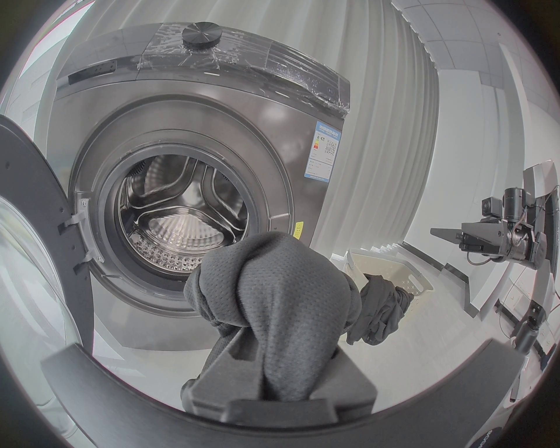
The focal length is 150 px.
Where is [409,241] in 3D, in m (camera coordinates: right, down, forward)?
(1.897, 0.256, 1.780)

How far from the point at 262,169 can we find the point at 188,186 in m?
0.336

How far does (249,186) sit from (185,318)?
1.177 ft

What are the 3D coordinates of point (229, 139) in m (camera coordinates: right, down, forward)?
(-0.078, -0.131, 0.210)

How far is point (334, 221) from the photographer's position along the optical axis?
101.6 cm

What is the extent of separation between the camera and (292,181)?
0.276 m

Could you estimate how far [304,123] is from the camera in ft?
0.766

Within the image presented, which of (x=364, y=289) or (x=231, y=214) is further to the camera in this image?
(x=231, y=214)

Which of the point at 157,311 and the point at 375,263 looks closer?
the point at 157,311

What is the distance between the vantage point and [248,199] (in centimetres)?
26.1

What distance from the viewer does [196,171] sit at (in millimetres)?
441

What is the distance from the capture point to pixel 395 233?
5.298ft

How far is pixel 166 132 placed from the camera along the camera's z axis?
0.170 m

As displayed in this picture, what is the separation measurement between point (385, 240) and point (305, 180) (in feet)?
5.773

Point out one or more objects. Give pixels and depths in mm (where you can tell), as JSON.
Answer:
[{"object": "drum", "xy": [176, 217], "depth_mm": 486}, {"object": "garment", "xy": [280, 291]}]

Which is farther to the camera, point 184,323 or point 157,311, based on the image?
point 184,323

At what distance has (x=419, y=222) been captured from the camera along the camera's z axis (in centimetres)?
165.4

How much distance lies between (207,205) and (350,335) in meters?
0.664
